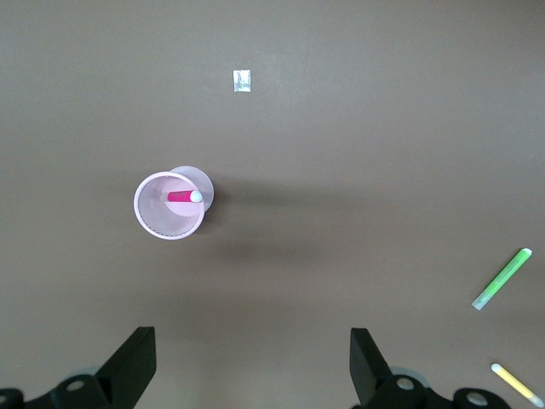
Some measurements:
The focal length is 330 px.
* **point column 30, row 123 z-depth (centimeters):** 48.5
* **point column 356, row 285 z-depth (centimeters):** 57.0
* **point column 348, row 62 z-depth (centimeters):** 46.8
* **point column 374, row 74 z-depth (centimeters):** 47.3
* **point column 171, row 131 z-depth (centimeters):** 49.1
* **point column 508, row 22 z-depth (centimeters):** 45.6
